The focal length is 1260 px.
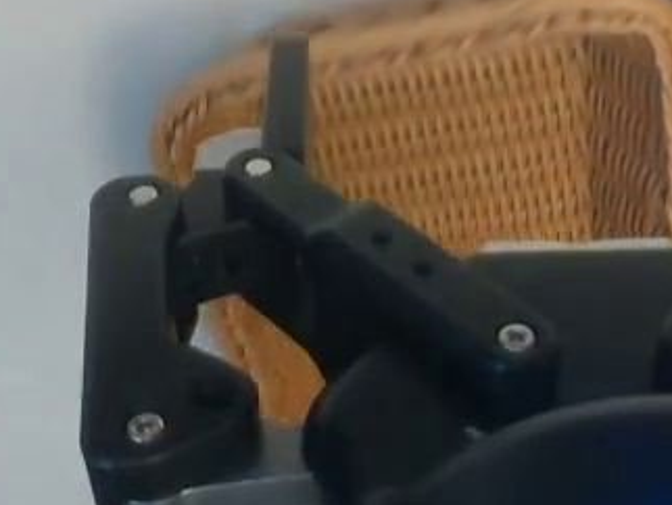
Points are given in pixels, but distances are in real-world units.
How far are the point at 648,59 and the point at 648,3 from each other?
28 millimetres

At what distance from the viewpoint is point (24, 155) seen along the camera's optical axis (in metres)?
0.527

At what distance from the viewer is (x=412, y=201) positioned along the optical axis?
21.44 inches

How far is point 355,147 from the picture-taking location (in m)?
0.524

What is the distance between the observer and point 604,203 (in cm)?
54.1

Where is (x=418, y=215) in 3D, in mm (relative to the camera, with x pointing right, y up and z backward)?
(36, 16, -550)

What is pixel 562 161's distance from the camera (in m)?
0.536

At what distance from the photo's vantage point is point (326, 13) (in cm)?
48.6

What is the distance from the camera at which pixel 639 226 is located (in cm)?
51.9

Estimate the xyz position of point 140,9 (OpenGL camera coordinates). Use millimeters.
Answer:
(-74, 92, -485)

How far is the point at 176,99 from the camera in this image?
438 millimetres

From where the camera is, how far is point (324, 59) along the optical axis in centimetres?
43.0

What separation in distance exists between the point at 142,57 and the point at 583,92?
177mm

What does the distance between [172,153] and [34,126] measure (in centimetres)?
9.5

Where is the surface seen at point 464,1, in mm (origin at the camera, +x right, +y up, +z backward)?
(45, 89, -447)

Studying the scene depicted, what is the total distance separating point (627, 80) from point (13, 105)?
24.0 cm
